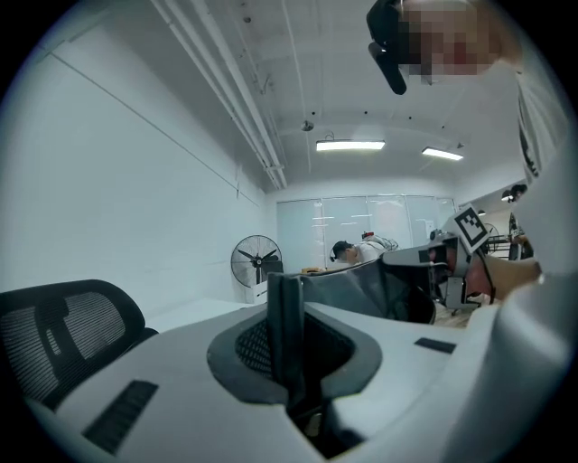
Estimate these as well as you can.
What is the depth value of the point at column 233, row 170? Give it in feet. Format: JSON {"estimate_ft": 6.6}
What is the depth value of the point at column 409, row 243? Give it in feet. Format: JSON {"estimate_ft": 8.9}
What is the depth value of the point at column 206, row 206? Give it in feet. Format: JSON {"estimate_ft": 4.5}
What is the depth value of the point at column 286, row 138? Give it in feet. Format: JSON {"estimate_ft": 9.0}
What is the depth value of the point at column 168, row 208? Give it in feet. Format: JSON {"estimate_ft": 3.0}
